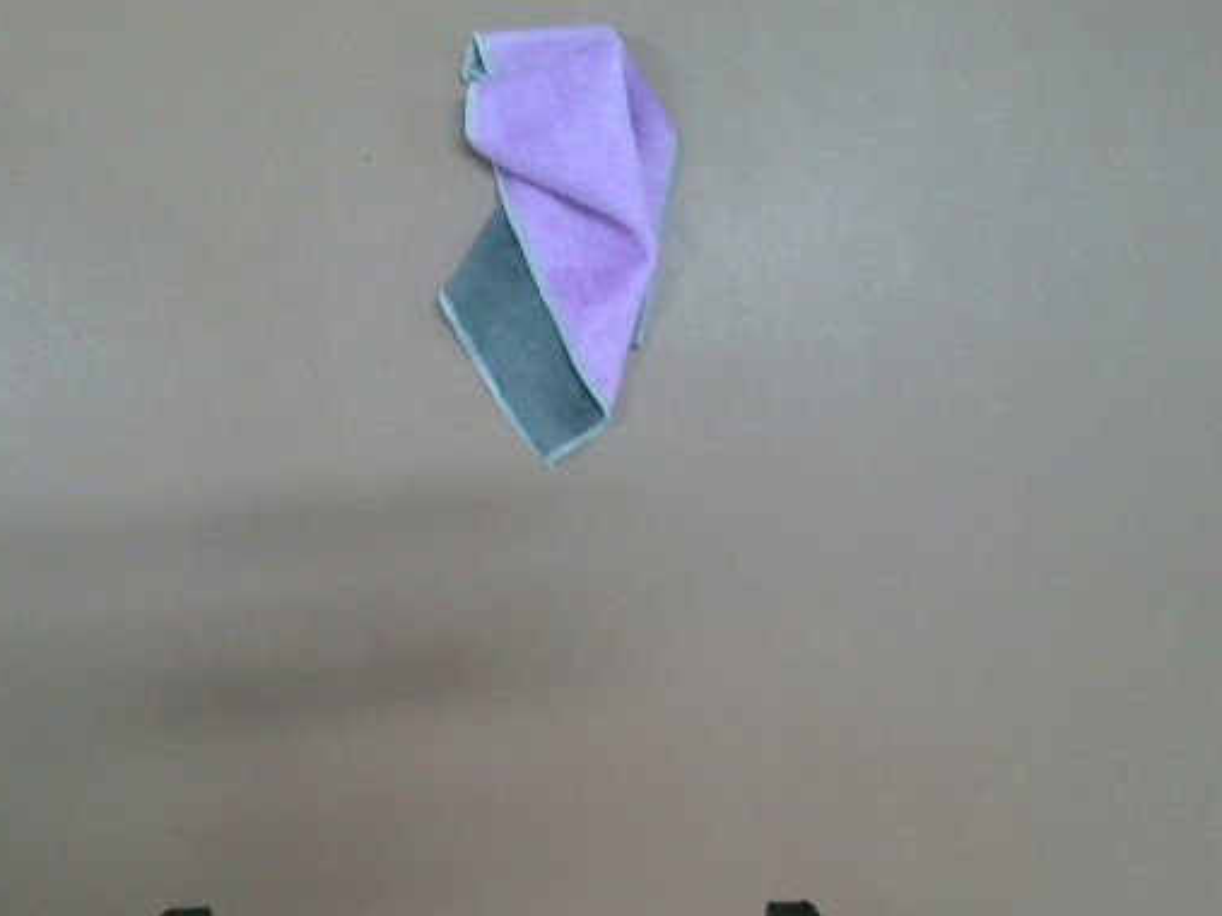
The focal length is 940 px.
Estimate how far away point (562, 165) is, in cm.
48.9
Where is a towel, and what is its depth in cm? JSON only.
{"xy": [545, 304], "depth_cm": 53.3}
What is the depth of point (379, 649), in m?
0.584
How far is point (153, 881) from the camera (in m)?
0.623
